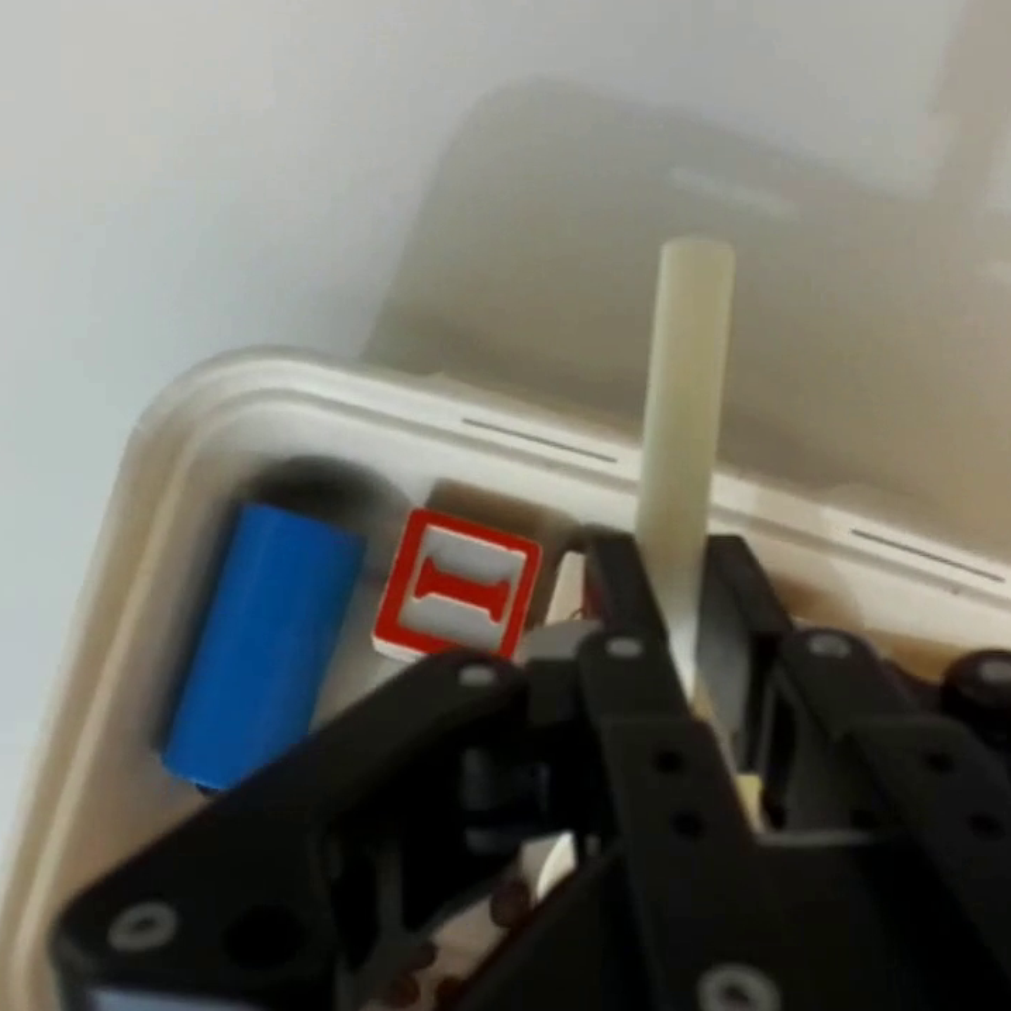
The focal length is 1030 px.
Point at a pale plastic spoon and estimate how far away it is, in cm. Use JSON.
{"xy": [686, 354], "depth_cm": 16.1}
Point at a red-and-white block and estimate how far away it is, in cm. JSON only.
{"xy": [456, 586], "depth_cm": 22.3}
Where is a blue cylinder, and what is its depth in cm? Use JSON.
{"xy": [266, 641], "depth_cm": 22.0}
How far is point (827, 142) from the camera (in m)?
0.267
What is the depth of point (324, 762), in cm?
10.5
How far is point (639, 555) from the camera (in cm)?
16.6
